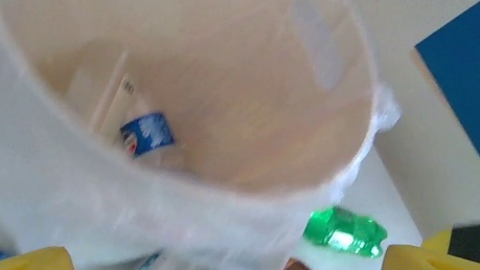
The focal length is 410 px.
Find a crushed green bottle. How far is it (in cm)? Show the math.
Location: (335, 227)
Edge pixels: (340, 251), (352, 213)
Size in the image = sqrt((352 - 340)**2 + (251 - 213)**2) = 40 px
True size ~ 5.3 cm
Distance from the camera = focal length * true size / size in the image = 410 * 5.3 / 40 = 54.3 cm
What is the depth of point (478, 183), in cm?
67.4
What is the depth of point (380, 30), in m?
0.778
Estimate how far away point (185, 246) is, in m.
0.222
